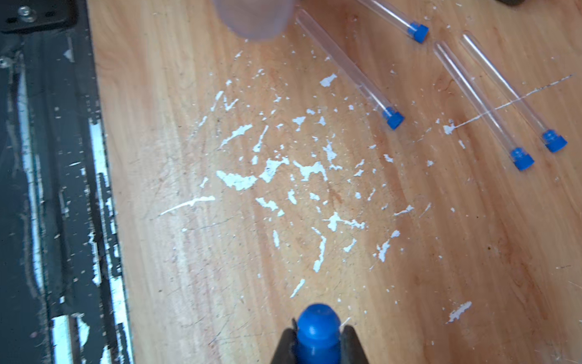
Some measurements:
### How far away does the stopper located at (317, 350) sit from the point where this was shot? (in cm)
8.4

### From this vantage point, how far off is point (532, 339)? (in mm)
250

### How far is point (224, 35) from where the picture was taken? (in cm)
31.2

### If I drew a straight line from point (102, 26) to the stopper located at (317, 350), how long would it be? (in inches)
14.4

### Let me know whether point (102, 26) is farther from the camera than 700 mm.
no

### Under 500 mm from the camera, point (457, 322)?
yes

